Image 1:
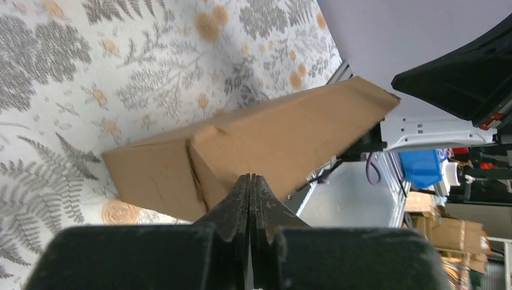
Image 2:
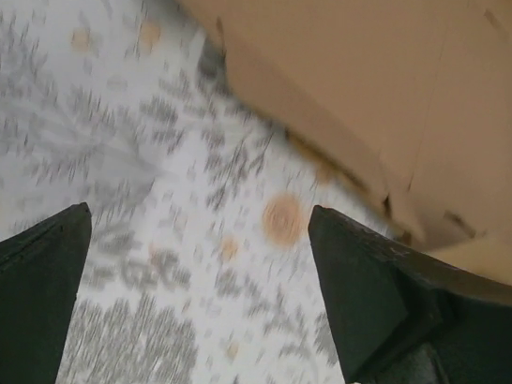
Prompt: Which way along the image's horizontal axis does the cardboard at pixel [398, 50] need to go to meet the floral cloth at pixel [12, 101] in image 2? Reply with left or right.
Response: left

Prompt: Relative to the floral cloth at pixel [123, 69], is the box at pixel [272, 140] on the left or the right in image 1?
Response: right

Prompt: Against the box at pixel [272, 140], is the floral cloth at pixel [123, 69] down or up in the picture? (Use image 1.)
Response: up

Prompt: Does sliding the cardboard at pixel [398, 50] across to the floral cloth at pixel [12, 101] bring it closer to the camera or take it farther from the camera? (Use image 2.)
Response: closer

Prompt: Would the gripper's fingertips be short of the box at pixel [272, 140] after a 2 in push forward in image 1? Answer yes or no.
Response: No

